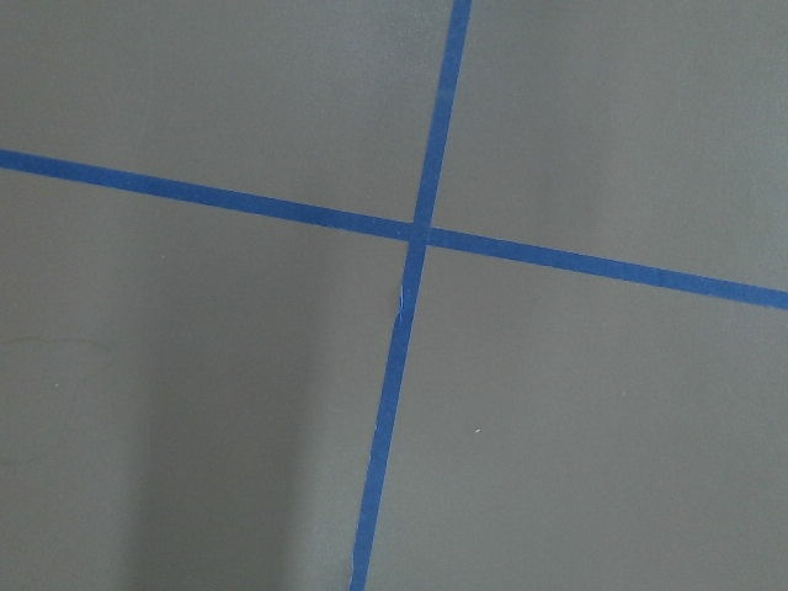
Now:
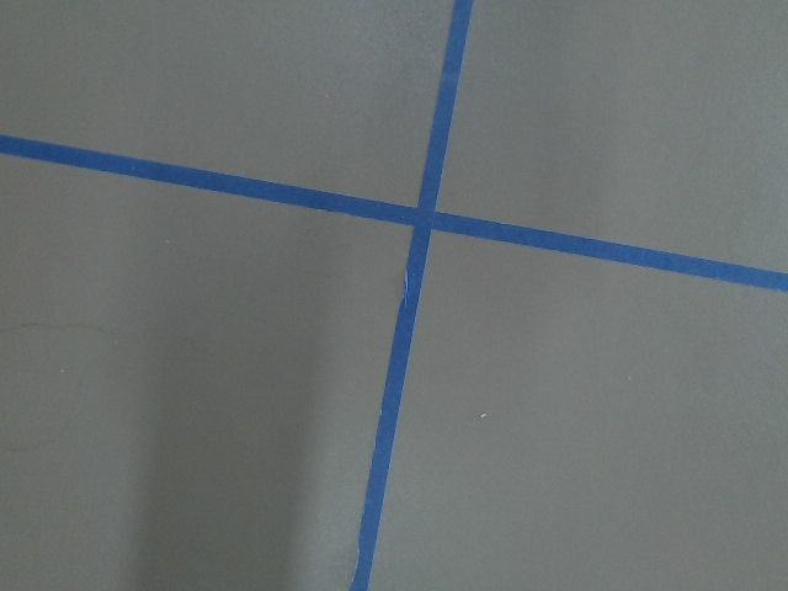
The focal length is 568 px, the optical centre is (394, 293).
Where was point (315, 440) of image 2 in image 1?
[310, 454]
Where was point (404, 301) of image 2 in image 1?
[399, 316]
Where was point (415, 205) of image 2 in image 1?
[411, 220]
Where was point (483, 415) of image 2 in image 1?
[477, 430]
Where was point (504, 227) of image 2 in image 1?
[499, 243]
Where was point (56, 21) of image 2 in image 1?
[51, 34]
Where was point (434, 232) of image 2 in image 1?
[429, 247]
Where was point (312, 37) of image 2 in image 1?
[308, 52]
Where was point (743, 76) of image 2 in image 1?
[736, 94]
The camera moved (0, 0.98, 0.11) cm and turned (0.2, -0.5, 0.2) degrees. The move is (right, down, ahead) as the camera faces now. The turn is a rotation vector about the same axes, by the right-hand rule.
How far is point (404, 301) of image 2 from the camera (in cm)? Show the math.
In image 1: (399, 316)
Lens distortion: small
With the camera's turn undone = (399, 316) rotated by (-0.2, 0.5, -0.2) degrees = (404, 318)
Shift in y = 318 - 301 = 17 px
Pixels from centre = 318 - 293 = 25 px
Depth = (focal length * move down - pixels from centre * move ahead) / shift = (568 * 0.98 - 25 * 0.11) / 17 = (556.64 - 2.75) / 17 = 553.89 / 17 = 32.6 cm
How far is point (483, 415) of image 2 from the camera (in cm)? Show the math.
In image 1: (477, 430)
Lens distortion: small
With the camera's turn undone = (477, 430) rotated by (-0.2, 0.5, -0.2) degrees = (483, 432)
Shift in y = 432 - 415 = 17 px
Pixels from centre = 432 - 293 = 139 px
Depth = (focal length * move down - pixels from centre * move ahead) / shift = (568 * 0.98 - 139 * 0.11) / 17 = (556.64 - 15.29) / 17 = 541.35 / 17 = 31.8 cm
